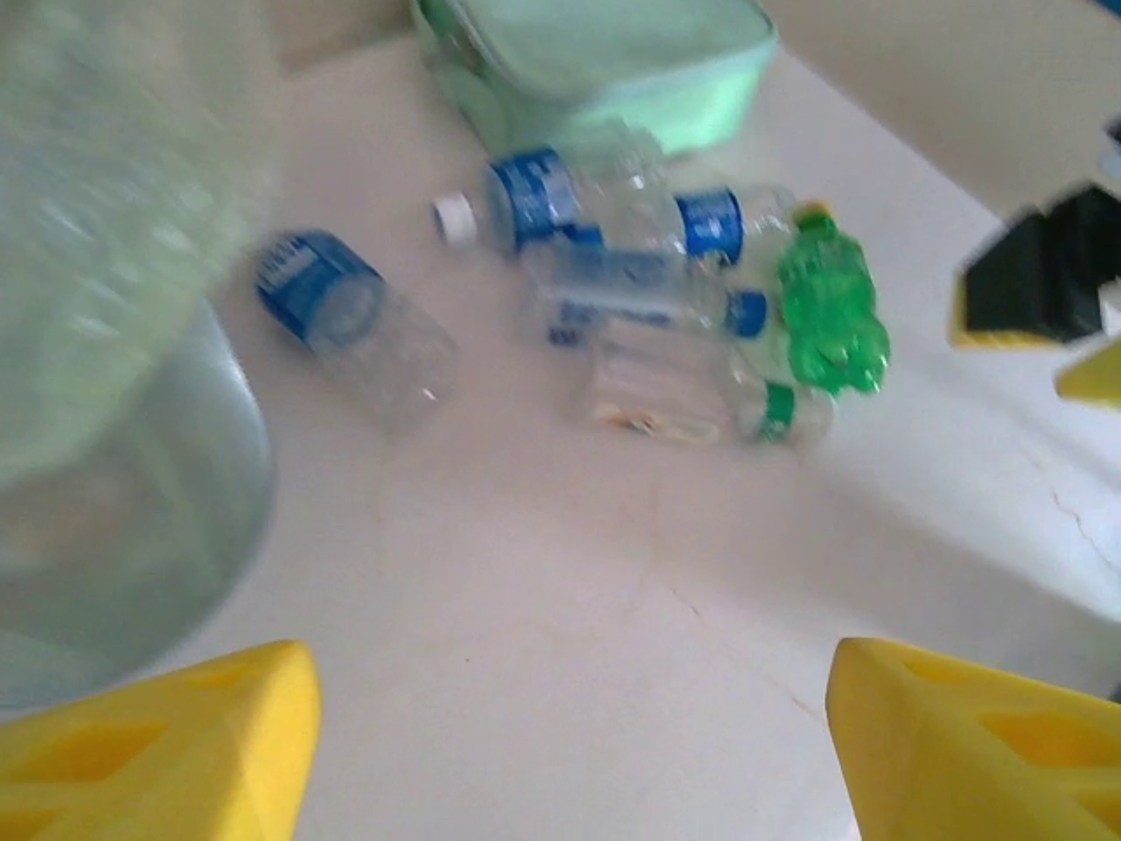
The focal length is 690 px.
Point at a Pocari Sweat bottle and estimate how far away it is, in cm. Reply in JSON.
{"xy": [379, 346], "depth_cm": 41.1}
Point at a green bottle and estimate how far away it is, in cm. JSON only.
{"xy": [838, 337], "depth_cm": 42.5}
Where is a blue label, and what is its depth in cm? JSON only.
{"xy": [710, 214], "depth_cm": 45.8}
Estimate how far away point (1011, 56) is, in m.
0.57
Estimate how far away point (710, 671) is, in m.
0.38
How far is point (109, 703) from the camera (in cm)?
7.3
